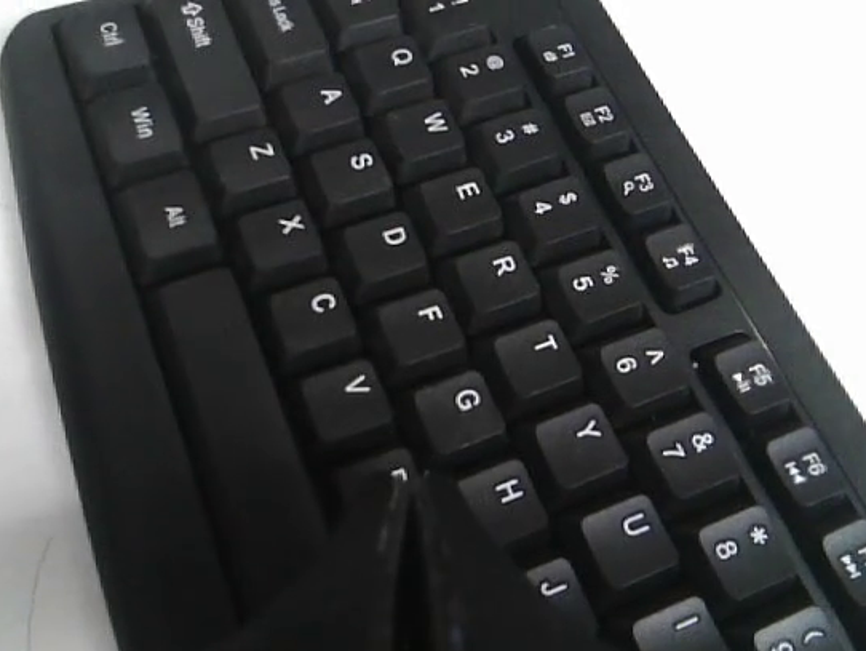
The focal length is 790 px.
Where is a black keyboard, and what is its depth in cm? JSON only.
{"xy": [347, 240], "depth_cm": 16.0}
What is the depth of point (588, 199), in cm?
16.8
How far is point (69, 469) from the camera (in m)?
0.158
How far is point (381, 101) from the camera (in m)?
0.174
